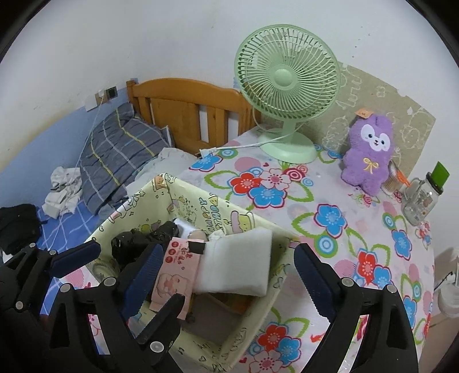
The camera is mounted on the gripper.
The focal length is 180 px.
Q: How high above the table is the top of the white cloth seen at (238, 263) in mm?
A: 104 mm.
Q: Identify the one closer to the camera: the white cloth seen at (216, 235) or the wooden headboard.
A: The white cloth.
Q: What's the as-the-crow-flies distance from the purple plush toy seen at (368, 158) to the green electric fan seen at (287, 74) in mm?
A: 281 mm.
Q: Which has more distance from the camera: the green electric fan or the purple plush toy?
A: The purple plush toy.
